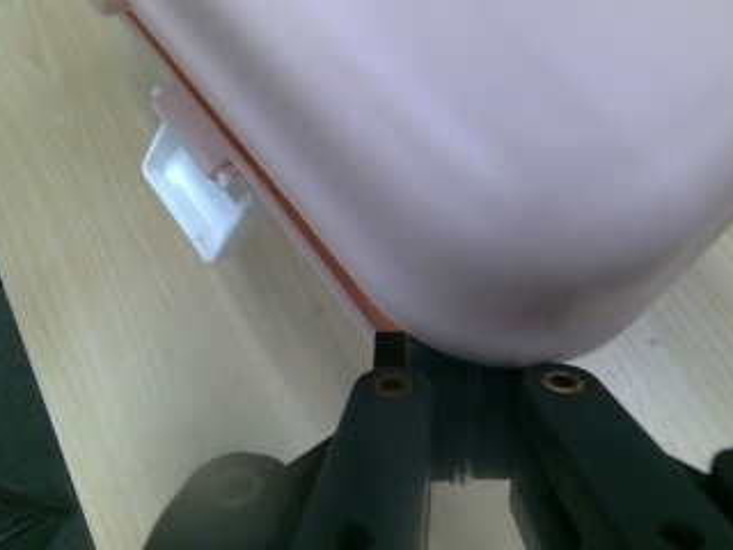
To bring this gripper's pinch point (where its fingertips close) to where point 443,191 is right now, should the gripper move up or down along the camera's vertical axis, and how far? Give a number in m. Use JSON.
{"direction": "up", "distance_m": 0.020}

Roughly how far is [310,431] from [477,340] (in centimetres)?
17.7

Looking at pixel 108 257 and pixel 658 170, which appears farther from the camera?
pixel 108 257

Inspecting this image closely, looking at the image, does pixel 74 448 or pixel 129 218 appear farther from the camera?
pixel 129 218

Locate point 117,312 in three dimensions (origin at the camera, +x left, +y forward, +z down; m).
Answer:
(0.135, 0.280, 0.021)

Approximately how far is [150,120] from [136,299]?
4.29 inches

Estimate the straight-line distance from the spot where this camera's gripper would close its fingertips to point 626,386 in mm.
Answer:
155

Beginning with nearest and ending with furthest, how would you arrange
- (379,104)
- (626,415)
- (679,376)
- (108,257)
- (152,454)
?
(626,415)
(379,104)
(679,376)
(152,454)
(108,257)

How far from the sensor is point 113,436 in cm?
26.5

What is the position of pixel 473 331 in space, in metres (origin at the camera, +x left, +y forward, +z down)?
(-0.019, 0.086, 0.010)

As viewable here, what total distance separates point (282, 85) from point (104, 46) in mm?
297

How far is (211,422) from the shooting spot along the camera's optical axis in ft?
0.84

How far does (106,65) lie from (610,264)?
0.34m

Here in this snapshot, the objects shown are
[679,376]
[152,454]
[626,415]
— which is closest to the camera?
[626,415]

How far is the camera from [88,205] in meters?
0.30

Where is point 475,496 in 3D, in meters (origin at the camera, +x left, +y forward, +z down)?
(-0.049, 0.222, 0.100)

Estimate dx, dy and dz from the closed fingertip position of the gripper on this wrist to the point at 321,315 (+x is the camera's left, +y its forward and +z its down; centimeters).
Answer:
(3.9, 14.5, 1.4)

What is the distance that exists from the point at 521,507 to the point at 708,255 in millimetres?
210

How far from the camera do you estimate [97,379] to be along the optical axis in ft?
0.90

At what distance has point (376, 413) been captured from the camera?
6.8cm

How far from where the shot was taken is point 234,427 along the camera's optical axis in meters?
0.25

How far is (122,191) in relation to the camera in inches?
11.72

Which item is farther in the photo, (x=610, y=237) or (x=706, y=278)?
(x=706, y=278)

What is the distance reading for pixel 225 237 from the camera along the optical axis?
0.17 meters

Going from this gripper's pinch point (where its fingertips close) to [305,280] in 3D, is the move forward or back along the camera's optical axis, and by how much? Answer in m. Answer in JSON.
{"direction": "forward", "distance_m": 0.151}

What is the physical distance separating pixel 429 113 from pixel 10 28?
1.252ft

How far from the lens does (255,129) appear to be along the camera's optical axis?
10.7 cm
